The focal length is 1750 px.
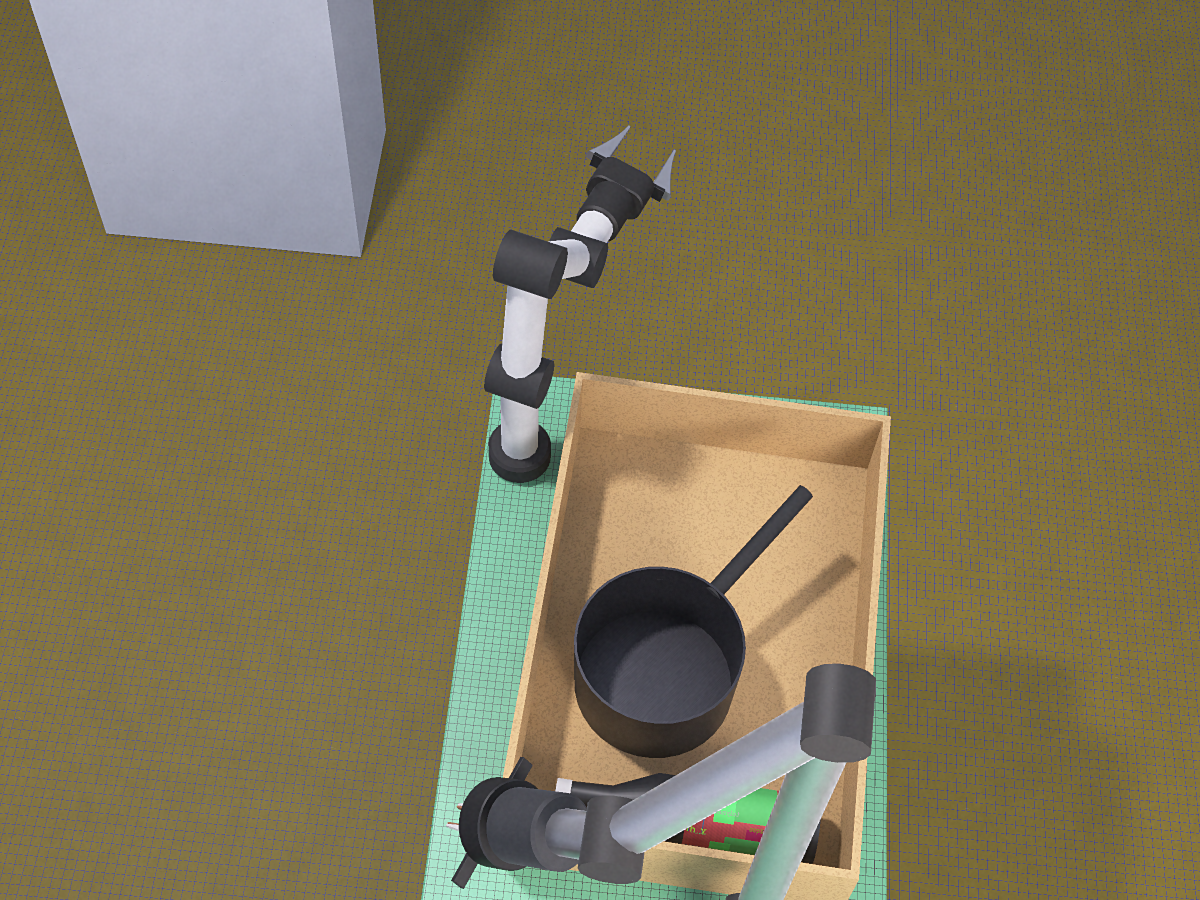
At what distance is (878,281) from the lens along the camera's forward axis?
3429 mm

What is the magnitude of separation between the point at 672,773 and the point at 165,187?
1.742m

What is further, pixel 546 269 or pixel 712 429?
pixel 712 429

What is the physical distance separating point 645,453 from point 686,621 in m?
0.249

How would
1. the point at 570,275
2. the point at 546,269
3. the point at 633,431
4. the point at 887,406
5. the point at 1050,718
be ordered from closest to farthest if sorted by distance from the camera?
the point at 546,269, the point at 570,275, the point at 633,431, the point at 1050,718, the point at 887,406

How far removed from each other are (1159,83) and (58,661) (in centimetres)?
251.9

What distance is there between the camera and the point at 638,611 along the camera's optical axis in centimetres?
216.8

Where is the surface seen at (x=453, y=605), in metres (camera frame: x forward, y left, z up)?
(3.033, 0.254, -0.270)

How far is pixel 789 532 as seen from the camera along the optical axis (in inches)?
88.25

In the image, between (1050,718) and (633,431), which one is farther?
(1050,718)

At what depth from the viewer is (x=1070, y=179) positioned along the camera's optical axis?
3581mm

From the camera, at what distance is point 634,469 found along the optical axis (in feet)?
7.484

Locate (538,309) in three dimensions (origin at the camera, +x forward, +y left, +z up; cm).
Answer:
(200.9, 7.1, 16.2)

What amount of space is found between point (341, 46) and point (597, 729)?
4.729 ft

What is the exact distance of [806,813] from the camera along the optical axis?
4.810ft

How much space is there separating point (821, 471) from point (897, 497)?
924mm

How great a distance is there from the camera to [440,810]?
2.038 metres

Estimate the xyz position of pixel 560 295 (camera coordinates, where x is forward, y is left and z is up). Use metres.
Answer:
(3.383, 0.076, 0.299)

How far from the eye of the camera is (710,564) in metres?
2.214

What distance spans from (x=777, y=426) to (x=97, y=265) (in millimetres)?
1686

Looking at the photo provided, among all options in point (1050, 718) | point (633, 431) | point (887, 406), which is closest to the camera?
point (633, 431)

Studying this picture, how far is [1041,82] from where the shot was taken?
3.717m

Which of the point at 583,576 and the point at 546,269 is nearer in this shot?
the point at 546,269
